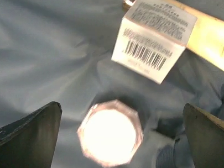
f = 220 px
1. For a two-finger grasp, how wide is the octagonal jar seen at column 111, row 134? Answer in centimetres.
6.3 cm
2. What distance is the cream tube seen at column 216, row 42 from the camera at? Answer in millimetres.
225 mm
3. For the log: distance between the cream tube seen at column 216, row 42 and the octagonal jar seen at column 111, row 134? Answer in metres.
0.145 m
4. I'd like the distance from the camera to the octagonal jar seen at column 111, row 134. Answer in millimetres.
219 mm
